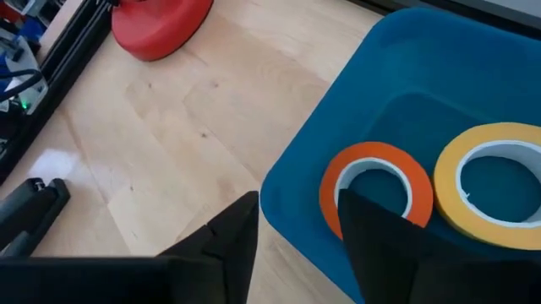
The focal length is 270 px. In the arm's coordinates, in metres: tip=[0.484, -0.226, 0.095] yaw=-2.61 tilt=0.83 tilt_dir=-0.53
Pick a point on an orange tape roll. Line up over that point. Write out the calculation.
Orange tape roll: at (377, 187)
Going straight down, the gripper lands at: (348, 221)
Gap right in the image ≈ 0.020 m
Gap up in the image ≈ 0.021 m
Image right, in the arm's axes = (cos(yaw), sin(yaw)) = (cos(-2.61), sin(-2.61)) = (-0.862, -0.507)
Image up, in the arm's axes = (-sin(yaw), cos(yaw)) = (0.507, -0.862)
Move = gap right × image right + gap up × image up = 0.020 × (-0.862, -0.507) + 0.021 × (0.507, -0.862) = (-0.007, -0.028) m
Target = tip + move = (0.484, -0.226) + (-0.007, -0.028) = (0.477, -0.254) m
Length of the move = √((-0.007)² + (-0.028)²) = 0.029 m
Lined up already (within 0.02 m)? 0.029 ≥ 0.02, so no
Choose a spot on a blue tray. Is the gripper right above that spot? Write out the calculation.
Blue tray: at (339, 127)
Going straight down, the gripper lands at: (348, 221)
Gap right in the image ≈ 0.006 m (measured parallel to the ground, though from here the point appears left of the landing spot)
Gap up in the image ≈ 0.055 m
Image right, in the arm's axes = (cos(yaw), sin(yaw)) = (cos(-2.61), sin(-2.61)) = (-0.862, -0.507)
Image up, in the arm's axes = (-sin(yaw), cos(yaw)) = (0.507, -0.862)
Move = gap right × image right + gap up × image up = 0.006 × (-0.862, -0.507) + 0.055 × (0.507, -0.862) = (0.023, -0.050) m
Target = tip + move = (0.484, -0.226) + (0.023, -0.050) = (0.507, -0.276) m
Length of the move = √(0.023² + (-0.050)²) = 0.055 m
Lined up (within 0.02 m)? 0.055 ≥ 0.02, so no
